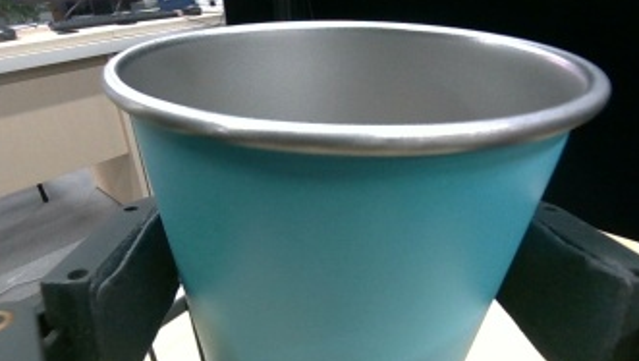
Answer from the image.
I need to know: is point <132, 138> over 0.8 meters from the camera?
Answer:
yes
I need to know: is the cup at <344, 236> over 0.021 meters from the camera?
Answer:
yes
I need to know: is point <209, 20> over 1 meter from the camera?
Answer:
yes
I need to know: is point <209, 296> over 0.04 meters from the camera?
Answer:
yes
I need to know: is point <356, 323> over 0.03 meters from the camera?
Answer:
yes
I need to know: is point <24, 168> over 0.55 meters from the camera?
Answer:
yes
